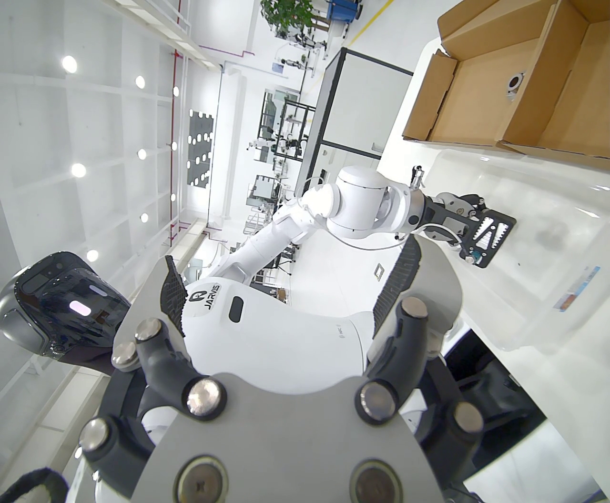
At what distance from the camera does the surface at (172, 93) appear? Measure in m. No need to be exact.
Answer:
That's 5.2 meters.
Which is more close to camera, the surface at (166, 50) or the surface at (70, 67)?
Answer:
The surface at (70, 67) is closer to the camera.
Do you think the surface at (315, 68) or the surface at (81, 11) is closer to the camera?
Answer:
The surface at (81, 11) is in front.
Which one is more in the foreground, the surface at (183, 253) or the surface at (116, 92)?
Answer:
Pretty sure it's the surface at (116, 92).
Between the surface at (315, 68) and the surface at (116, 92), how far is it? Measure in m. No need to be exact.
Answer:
~3.8 meters
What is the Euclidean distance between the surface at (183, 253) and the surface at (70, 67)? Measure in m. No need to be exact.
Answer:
Estimated: 4.1 meters.
